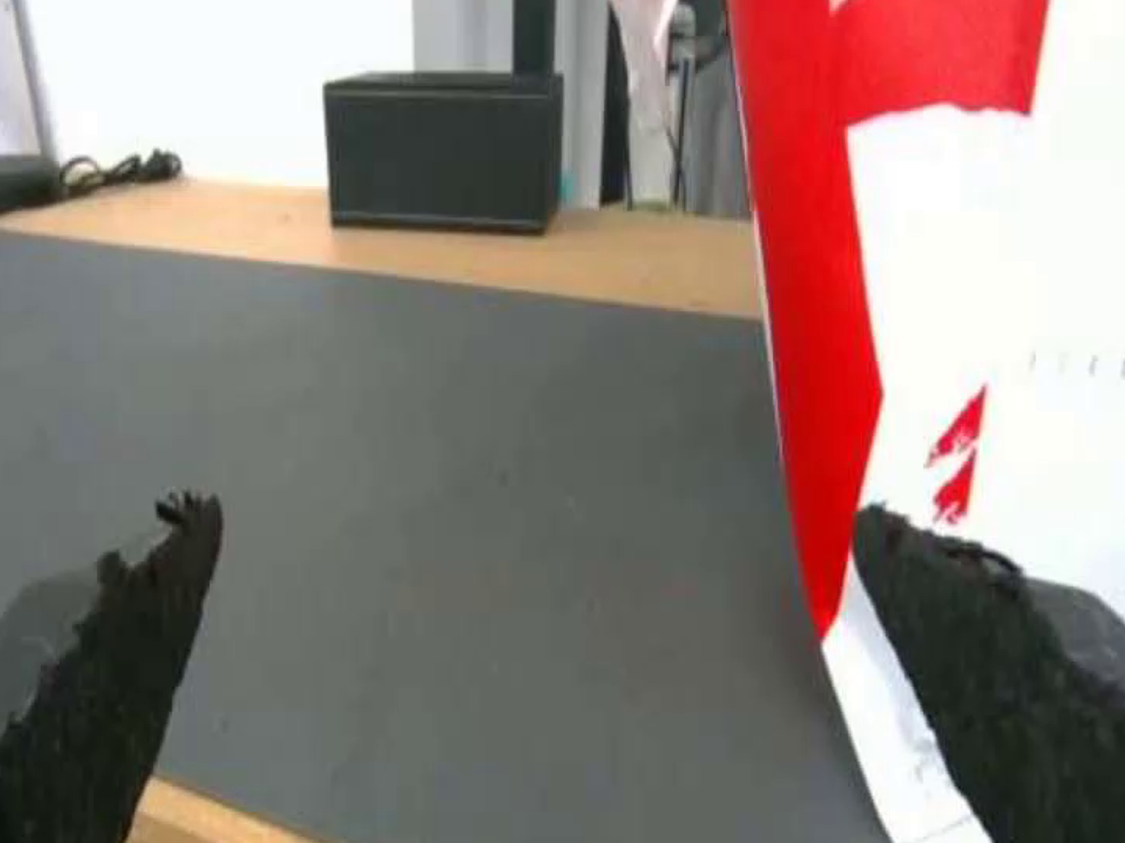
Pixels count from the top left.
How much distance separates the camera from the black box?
Depth: 68.3 cm.
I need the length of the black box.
21.0 cm.
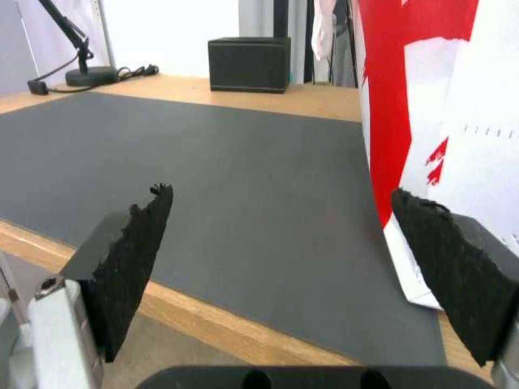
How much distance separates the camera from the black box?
Depth: 68.3 cm.
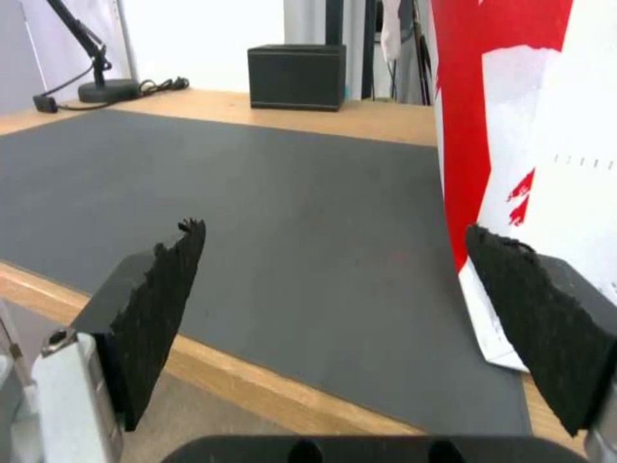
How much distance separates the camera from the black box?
Depth: 68.3 cm.
